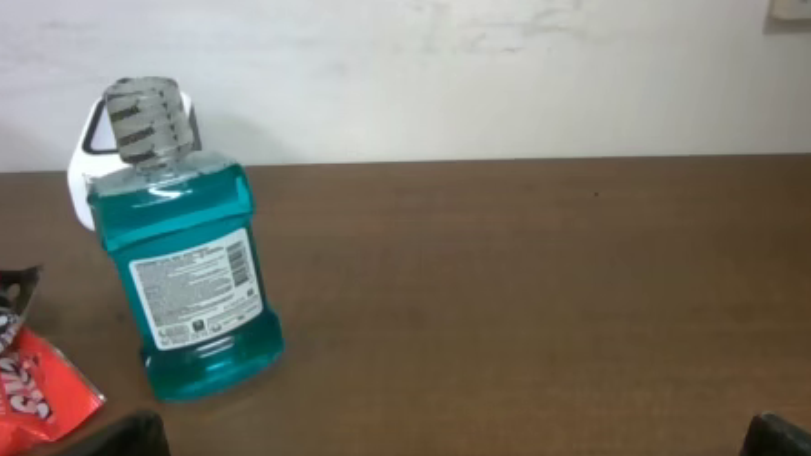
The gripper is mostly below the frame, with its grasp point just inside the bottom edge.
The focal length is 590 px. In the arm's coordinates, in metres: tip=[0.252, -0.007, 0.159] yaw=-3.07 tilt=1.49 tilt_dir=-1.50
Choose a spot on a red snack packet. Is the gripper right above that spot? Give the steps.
Red snack packet: at (30, 398)
Spot straight below the gripper: below the image
Offset right in the image ≈ -0.223 m
Offset up in the image ≈ 0.153 m
Image right, in the arm's axes = (cos(yaw), sin(yaw)) = (cos(-3.07), sin(-3.07)) = (-0.997, -0.072)
Image up, in the arm's axes = (-sin(yaw), cos(yaw)) = (0.072, -0.997)
Move = offset right × image right + offset up × image up = -0.223 × (-0.997, -0.072) + 0.153 × (0.072, -0.997) = (0.233, -0.136) m
New position = tip + move = (0.252, -0.007) + (0.233, -0.136) = (0.485, -0.143) m
Distance to move = √(0.233² + (-0.136)²) = 0.270 m
Lined up (within 0.02 m)? 0.270 ≥ 0.02, so no
